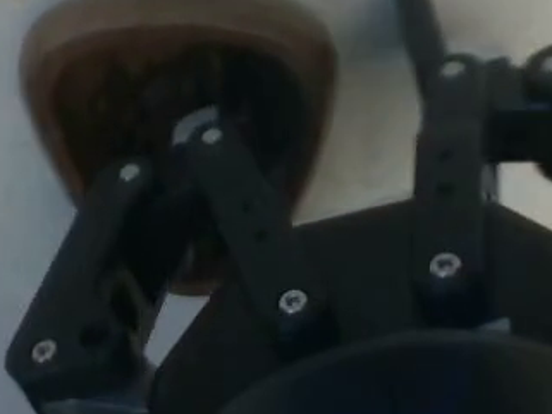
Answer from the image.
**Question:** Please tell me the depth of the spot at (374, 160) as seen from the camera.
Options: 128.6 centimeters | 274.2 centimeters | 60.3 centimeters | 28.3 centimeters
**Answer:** 28.3 centimeters

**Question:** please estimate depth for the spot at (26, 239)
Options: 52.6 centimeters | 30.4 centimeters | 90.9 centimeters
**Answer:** 30.4 centimeters

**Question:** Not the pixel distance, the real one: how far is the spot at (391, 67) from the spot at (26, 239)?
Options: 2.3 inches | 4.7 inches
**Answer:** 4.7 inches

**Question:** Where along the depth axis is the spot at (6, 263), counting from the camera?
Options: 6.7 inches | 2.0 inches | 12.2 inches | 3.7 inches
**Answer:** 12.2 inches

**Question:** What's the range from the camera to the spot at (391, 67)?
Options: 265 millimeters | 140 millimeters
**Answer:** 265 millimeters

